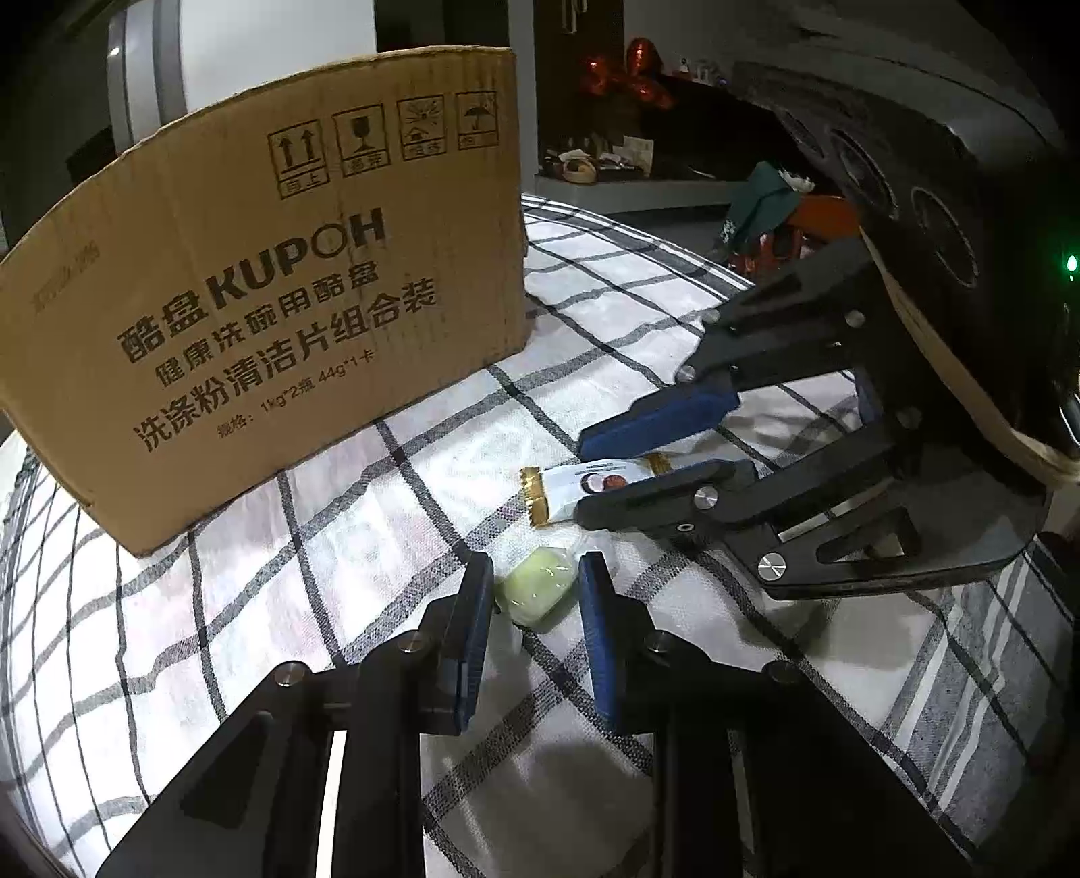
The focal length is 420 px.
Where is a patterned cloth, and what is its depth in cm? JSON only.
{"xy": [425, 495], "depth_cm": 15.4}
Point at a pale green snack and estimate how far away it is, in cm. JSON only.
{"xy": [534, 586], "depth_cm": 11.9}
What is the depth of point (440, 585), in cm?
12.9
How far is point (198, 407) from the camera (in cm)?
11.5
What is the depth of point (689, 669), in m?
0.069
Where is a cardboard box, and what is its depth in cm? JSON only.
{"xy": [305, 257], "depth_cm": 11.1}
